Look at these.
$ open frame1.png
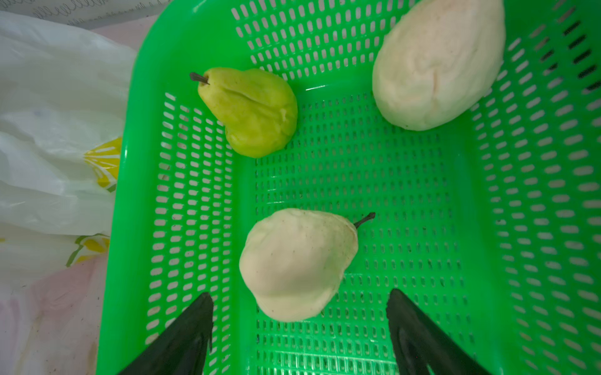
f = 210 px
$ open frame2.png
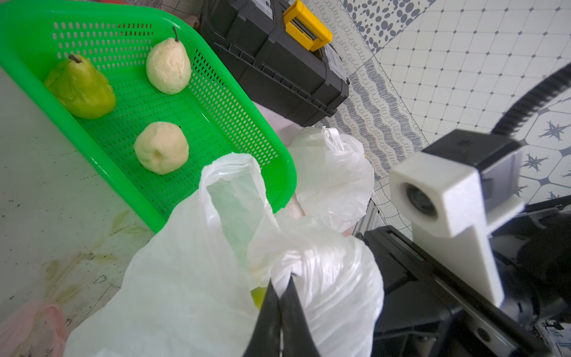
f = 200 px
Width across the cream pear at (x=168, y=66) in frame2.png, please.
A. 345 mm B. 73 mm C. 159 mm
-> B
